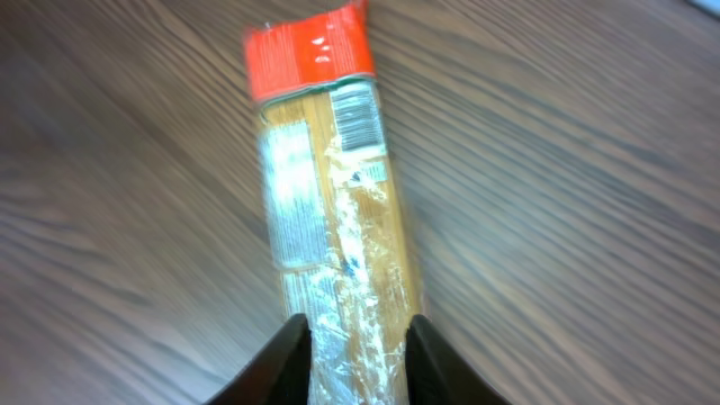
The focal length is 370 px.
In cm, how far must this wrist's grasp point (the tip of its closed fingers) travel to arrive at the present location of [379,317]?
7.8

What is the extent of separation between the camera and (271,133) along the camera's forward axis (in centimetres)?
19.3

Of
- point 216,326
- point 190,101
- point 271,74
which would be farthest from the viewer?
point 190,101

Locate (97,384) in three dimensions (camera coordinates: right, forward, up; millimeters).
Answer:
(-175, 244, -124)

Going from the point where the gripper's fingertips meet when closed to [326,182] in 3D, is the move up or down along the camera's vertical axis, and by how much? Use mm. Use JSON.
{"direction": "up", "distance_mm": 44}

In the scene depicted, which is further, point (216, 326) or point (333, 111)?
point (216, 326)

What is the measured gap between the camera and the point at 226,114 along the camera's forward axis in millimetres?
256

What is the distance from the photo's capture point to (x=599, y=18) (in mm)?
234

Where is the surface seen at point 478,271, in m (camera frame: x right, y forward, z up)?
(0.075, 0.223, -0.044)

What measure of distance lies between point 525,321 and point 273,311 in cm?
15.6

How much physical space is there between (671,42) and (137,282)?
0.381 metres

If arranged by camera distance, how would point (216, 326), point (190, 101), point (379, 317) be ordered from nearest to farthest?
point (379, 317)
point (216, 326)
point (190, 101)

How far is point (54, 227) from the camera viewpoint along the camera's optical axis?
262 mm

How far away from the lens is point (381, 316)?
0.170m

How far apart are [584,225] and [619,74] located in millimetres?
99

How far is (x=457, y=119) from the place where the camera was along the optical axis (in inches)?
9.30

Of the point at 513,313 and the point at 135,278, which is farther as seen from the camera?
the point at 135,278

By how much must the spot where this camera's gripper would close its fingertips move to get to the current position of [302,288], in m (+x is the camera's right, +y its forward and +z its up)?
(-0.027, 0.085, -0.009)

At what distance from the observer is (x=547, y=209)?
8.78 inches

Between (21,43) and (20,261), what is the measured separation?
0.560ft

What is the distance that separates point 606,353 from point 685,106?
15.7 cm

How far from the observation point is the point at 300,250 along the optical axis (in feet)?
0.600

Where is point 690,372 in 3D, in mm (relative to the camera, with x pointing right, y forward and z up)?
(187, 203, -97)

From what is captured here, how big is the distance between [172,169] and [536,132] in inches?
9.66

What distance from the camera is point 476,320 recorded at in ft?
0.722

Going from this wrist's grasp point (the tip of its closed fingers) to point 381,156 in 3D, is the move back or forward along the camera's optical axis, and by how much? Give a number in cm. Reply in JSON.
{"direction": "forward", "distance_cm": 8.8}

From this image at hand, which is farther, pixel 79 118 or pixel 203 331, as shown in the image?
pixel 79 118
